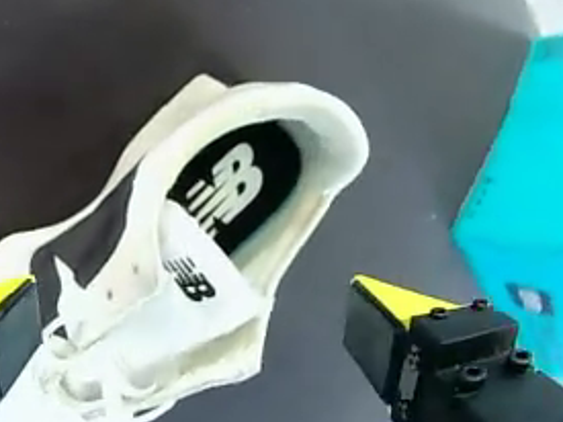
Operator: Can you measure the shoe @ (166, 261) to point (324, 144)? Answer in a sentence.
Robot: The shoe @ (166, 261) and point (324, 144) sit about 8.9 cm from each other.
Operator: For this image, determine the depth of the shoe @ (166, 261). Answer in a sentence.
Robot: The distance from the camera to the shoe @ (166, 261) is 15.5 cm.
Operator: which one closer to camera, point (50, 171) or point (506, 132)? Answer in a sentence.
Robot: Comparing point (50, 171) and point (506, 132), the smaller distance from the camera belongs to point (50, 171).
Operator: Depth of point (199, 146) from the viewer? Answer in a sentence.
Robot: The camera is separated from point (199, 146) by 18.0 cm.
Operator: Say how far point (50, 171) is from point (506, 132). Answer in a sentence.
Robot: In the real scene, point (50, 171) and point (506, 132) are separated by 43.3 cm, point to point.
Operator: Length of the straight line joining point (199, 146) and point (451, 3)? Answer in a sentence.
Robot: The vector from point (199, 146) to point (451, 3) has a length of 33.6 cm.
